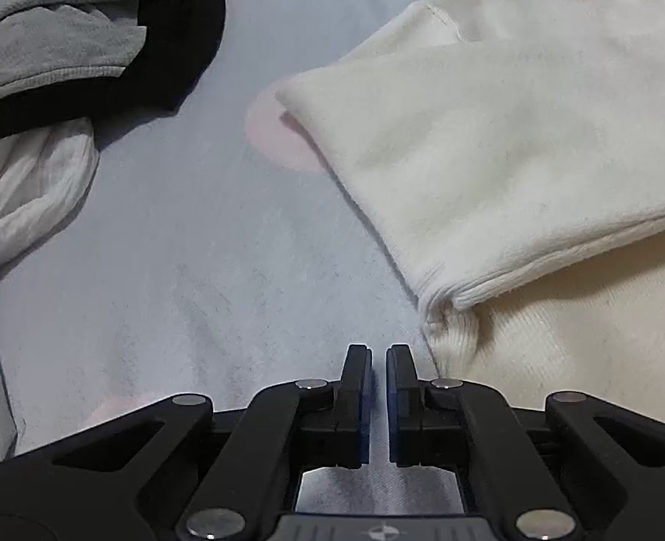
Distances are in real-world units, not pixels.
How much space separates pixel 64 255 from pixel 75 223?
18 millimetres

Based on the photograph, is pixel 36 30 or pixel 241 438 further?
pixel 36 30

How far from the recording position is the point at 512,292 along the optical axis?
0.17m

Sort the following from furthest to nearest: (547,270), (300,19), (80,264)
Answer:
(300,19) → (80,264) → (547,270)

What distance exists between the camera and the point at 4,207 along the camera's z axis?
0.22 metres

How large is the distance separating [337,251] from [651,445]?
0.447 ft

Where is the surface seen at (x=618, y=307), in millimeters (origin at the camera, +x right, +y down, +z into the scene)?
(89, 13, 160)

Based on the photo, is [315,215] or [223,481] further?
[315,215]

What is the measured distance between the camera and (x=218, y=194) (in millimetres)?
226

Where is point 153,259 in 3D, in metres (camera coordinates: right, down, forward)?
(-0.070, -0.003, 0.211)

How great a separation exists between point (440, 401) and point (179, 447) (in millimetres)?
50

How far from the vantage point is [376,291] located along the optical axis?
186mm

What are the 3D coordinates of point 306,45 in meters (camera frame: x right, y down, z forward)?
(-0.015, -0.120, 0.283)

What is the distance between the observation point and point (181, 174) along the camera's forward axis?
23.8 cm

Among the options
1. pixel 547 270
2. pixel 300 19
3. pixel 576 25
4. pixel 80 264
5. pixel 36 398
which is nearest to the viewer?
pixel 547 270

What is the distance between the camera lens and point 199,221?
21.9cm

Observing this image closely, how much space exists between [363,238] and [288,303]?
0.04 m

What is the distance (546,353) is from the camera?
15.1cm

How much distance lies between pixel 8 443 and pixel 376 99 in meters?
0.19

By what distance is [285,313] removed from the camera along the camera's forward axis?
0.19 m

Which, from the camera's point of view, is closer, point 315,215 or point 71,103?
point 315,215

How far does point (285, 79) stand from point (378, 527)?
0.24m

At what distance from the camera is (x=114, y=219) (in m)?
0.23
